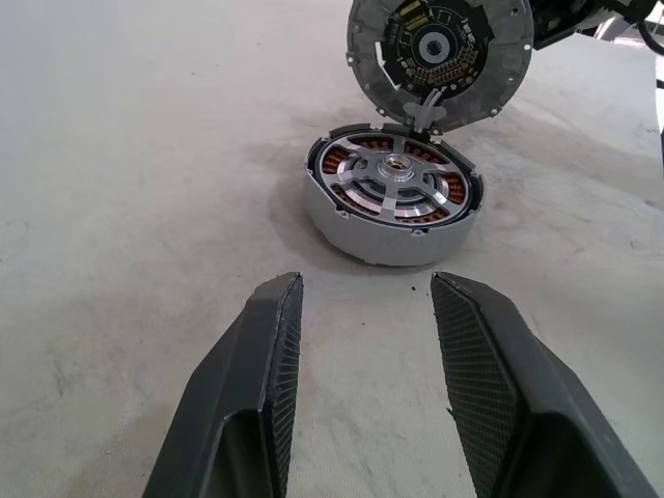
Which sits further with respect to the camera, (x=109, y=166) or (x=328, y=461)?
(x=109, y=166)

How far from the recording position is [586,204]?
249 mm

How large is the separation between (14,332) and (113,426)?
0.059 metres

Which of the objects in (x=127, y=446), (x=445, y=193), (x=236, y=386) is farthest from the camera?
(x=445, y=193)

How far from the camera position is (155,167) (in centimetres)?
23.3

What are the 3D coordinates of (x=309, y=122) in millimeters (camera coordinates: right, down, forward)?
(-16, -89, 282)

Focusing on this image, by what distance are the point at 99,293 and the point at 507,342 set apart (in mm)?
161

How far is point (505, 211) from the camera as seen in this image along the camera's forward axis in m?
0.236

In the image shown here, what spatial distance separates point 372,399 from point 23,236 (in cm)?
17.3

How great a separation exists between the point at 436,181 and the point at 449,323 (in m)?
0.122

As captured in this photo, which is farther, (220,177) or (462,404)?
(220,177)

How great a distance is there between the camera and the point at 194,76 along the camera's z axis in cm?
31.9

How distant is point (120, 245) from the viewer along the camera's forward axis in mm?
188

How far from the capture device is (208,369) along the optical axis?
0.069m

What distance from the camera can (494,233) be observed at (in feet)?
0.724

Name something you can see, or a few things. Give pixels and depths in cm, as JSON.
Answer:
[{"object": "silvery spoked rotor", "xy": [392, 177], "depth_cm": 19.7}, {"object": "lid", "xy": [440, 53], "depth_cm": 19.9}, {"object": "motor housing", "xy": [363, 229], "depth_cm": 18.0}]

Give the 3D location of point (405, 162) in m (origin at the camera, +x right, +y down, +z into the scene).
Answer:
(0.036, -0.045, 0.206)

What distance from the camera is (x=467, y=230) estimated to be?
197 millimetres
